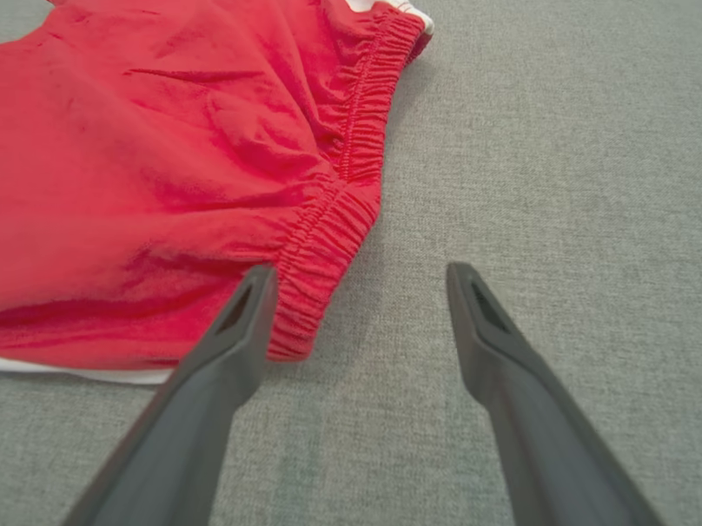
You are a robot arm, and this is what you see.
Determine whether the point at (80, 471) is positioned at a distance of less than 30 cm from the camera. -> yes
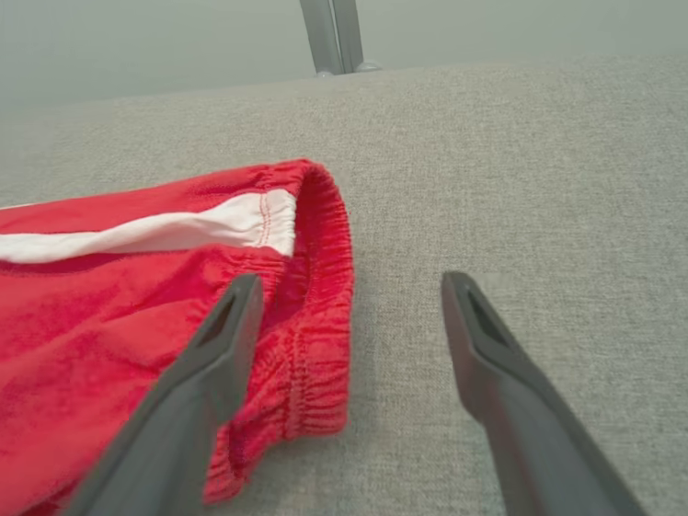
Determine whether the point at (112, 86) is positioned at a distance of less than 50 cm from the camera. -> no
